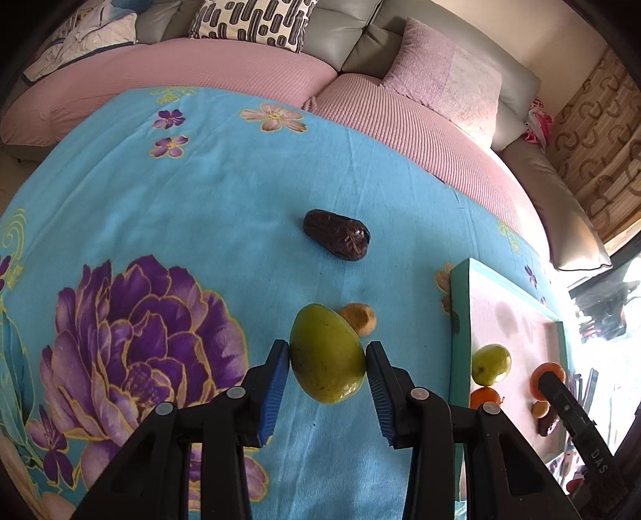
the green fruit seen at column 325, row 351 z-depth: 11.0 centimeters
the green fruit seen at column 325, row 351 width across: 3.5 centimeters
